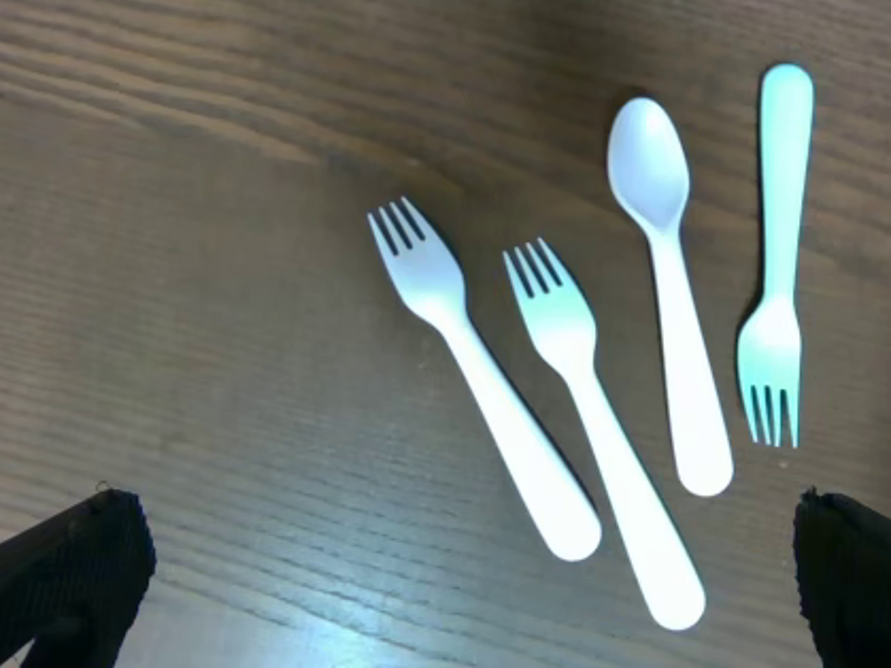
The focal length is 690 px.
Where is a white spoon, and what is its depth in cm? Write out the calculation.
Location: (673, 286)
Edges: (631, 101), (722, 491)
Apparent size = √((722 - 631)² + (491 - 101)²) = 400 px
Real size ≈ 16.2 cm
Depth = focal length × real size / apparent size = 690 × 16.2 / 400 = 27.9 cm
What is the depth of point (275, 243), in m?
0.285
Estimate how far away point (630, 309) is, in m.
0.284
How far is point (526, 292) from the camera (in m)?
0.282
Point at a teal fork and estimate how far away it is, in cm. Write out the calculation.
Location: (775, 241)
Edges: (765, 444), (783, 63)
Apparent size = √((783 - 765)² + (444 - 63)²) = 381 px
Real size ≈ 16.1 cm
Depth = focal length × real size / apparent size = 690 × 16.1 / 381 = 29.2 cm
